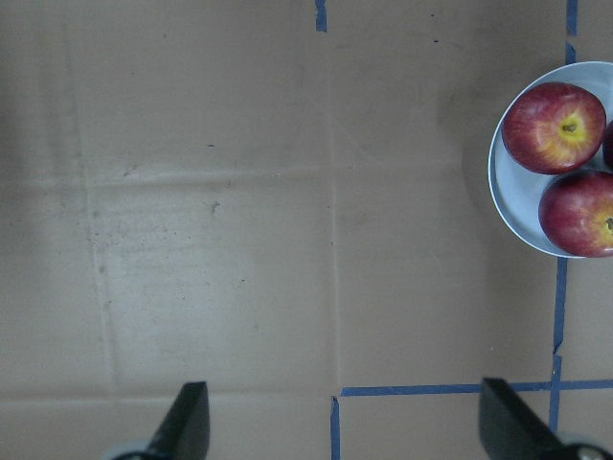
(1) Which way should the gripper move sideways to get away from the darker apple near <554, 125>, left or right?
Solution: left
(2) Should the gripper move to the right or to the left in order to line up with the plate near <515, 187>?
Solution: right
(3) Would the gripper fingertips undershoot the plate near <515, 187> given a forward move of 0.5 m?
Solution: no
